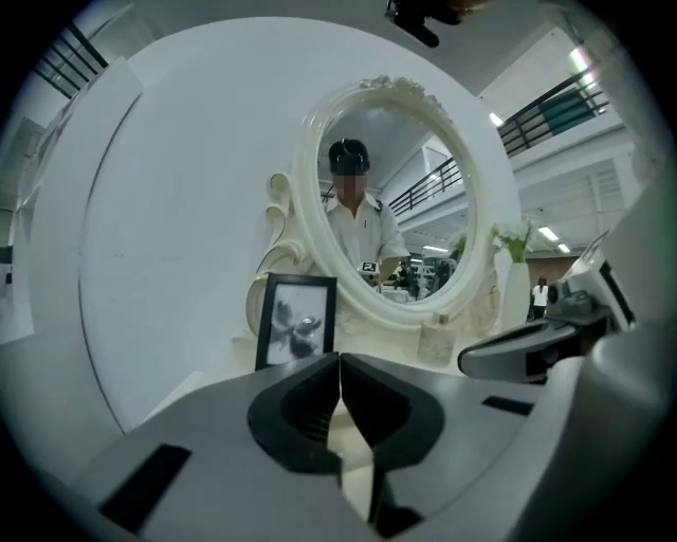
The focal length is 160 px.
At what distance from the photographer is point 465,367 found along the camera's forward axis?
0.375 feet

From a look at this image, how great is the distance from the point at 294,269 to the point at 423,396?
254 mm

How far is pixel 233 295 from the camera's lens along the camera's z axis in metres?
0.265

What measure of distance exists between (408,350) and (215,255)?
1.421ft

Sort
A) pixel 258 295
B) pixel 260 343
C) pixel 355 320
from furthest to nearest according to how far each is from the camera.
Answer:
pixel 355 320 > pixel 258 295 > pixel 260 343

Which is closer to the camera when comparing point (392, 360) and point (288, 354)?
point (288, 354)

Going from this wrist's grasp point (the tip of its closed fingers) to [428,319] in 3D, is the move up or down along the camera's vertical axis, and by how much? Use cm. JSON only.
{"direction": "down", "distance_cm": 3.7}

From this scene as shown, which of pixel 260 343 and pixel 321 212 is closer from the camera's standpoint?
pixel 260 343

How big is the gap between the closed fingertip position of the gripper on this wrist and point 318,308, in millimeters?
137

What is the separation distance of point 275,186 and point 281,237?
0.097m

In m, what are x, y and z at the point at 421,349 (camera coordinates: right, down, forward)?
(0.158, 0.145, 0.264)

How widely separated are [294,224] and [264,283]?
0.368ft

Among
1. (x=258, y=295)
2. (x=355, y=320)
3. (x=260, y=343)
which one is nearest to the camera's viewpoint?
(x=260, y=343)

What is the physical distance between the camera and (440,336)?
0.241m

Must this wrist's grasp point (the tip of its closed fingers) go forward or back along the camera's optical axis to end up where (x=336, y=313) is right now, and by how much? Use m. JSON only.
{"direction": "forward", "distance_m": 0.180}

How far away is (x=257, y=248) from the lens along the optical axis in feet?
0.873

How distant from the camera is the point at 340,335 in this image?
0.292 metres

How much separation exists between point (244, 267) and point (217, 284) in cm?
7.2

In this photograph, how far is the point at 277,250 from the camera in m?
0.263

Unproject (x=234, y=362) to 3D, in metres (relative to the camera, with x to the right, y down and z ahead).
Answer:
(-0.177, 0.154, 0.225)

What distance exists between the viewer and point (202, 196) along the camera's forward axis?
0.848ft

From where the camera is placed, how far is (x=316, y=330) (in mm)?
230

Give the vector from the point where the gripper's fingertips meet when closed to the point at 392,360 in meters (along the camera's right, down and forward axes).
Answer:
(0.097, 0.114, 0.164)

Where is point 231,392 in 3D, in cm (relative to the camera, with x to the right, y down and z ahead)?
(-4.3, 4.8, 4.8)

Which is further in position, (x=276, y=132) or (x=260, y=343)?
(x=276, y=132)

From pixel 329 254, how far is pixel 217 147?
366 millimetres

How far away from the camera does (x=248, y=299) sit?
0.254m
